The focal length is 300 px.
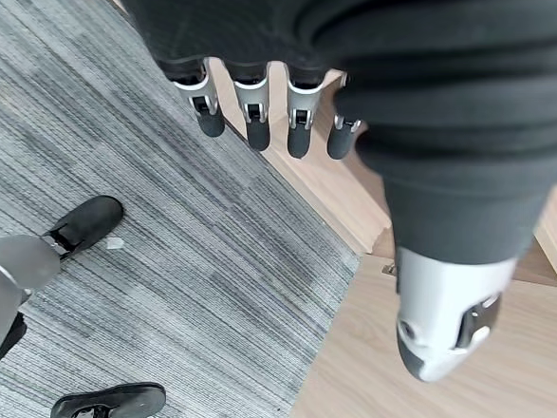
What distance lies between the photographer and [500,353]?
0.42 m

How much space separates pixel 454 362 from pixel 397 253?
3.6cm

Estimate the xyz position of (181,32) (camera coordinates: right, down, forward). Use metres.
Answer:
(-0.024, -0.043, 0.076)

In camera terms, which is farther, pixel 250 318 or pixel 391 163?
pixel 250 318

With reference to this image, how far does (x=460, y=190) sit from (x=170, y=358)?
2.292 ft

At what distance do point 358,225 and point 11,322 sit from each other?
0.66 metres

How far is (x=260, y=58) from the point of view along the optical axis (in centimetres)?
7.8

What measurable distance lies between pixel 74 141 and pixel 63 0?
0.25 meters

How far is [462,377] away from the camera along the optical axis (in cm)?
44.3

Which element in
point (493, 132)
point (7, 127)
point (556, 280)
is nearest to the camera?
point (493, 132)

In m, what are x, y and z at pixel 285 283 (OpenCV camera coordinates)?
(0.017, 0.184, 0.726)

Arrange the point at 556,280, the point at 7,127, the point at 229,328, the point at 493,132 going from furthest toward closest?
the point at 229,328, the point at 7,127, the point at 556,280, the point at 493,132

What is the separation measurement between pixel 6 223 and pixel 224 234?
1.259 ft

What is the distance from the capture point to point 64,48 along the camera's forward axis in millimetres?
560

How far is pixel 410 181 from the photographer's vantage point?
6.7 cm

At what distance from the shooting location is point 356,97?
6.7 cm

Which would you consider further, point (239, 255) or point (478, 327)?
point (239, 255)

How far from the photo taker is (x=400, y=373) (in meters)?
0.52

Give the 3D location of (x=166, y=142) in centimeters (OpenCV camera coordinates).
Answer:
(-22.9, -13.7, 62.5)

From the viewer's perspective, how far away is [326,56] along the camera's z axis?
0.07 meters

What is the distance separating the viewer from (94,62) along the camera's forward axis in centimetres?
57.8

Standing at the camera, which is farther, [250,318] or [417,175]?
[250,318]

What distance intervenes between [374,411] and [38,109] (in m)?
0.81
